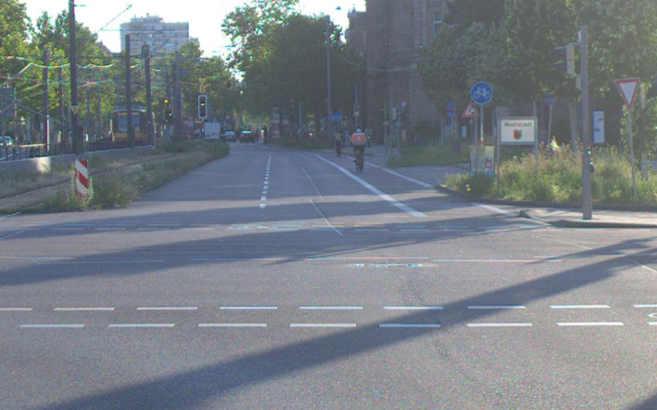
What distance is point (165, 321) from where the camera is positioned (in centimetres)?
1874

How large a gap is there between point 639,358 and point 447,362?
1326 millimetres

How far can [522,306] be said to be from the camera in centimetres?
2008

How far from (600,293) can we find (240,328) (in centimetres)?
496

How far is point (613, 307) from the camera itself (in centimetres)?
2005

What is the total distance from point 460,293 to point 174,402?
8910mm

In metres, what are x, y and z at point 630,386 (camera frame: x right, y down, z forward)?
(1.83, 1.09, 14.01)

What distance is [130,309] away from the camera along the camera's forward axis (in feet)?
66.2

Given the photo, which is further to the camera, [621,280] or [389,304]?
[621,280]

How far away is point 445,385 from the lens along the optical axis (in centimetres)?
1410

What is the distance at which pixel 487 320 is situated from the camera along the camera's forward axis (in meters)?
18.9

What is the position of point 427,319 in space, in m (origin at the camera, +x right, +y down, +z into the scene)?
(0.82, 0.94, 19.13)

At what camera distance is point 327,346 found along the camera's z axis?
16.6 m

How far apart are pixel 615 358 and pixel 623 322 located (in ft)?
9.75

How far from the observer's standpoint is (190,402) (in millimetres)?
13166

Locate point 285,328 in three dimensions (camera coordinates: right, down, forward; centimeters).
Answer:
(-34, 96, 1811)

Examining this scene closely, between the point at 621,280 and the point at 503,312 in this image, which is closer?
the point at 503,312

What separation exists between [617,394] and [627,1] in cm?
4246

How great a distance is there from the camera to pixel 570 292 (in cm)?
2190

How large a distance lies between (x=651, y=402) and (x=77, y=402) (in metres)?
3.25
